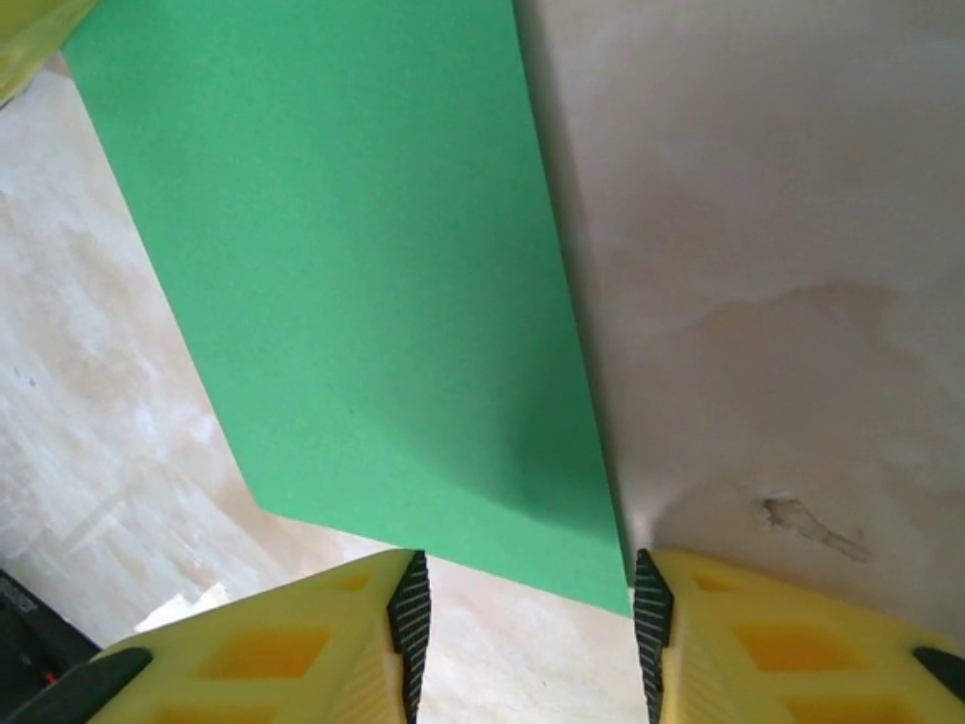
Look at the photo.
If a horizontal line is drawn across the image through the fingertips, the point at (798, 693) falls below it.
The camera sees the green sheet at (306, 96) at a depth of 9 cm.
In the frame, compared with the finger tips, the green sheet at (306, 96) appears higher.
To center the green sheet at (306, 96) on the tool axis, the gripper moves 3 cm left and 6 cm up.
